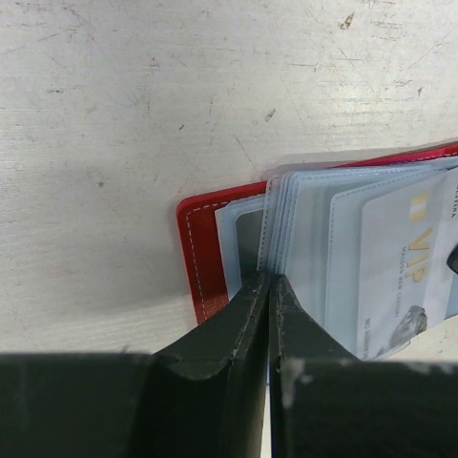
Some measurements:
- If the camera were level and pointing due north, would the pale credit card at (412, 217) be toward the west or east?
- east
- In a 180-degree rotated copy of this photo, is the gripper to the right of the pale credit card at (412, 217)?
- yes
